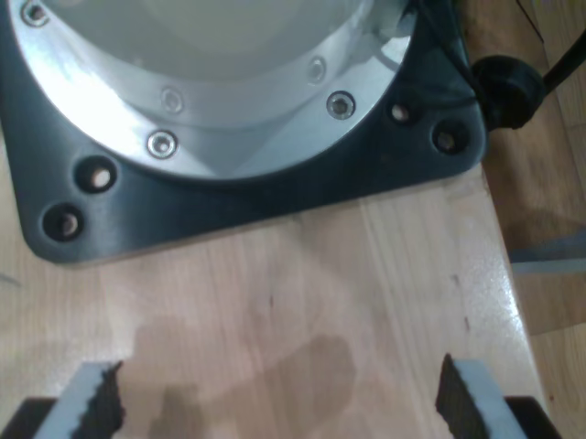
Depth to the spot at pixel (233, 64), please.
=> I'd say 13.4cm.
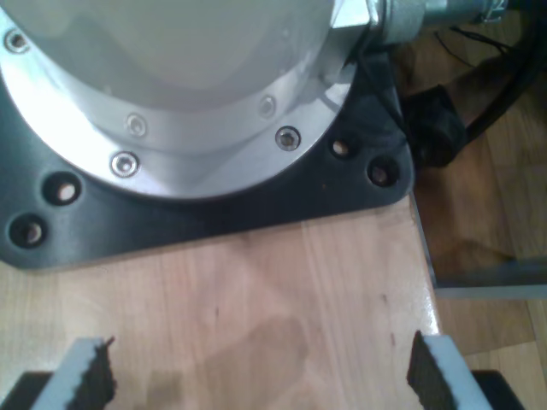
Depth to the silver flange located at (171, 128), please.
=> I'd say 15.7cm.
